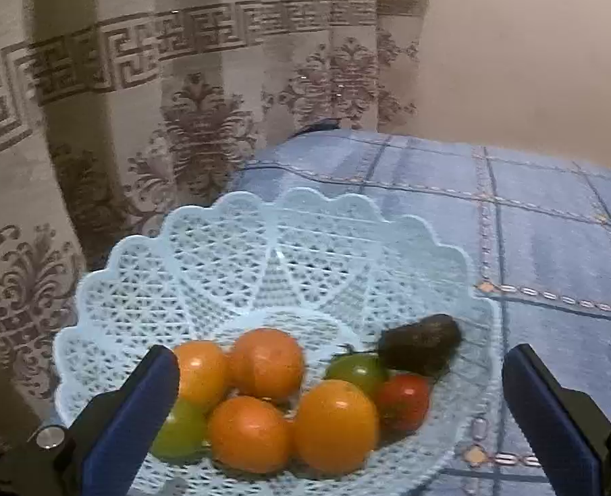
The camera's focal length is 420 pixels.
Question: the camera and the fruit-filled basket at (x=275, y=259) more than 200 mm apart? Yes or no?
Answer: yes

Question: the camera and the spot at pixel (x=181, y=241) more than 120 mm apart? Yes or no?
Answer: yes

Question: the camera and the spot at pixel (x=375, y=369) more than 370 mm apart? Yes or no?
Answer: no

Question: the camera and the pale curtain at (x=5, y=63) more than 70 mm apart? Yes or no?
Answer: yes

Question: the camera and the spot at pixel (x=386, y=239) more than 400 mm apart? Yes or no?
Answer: no

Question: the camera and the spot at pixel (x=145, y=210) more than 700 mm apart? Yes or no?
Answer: no

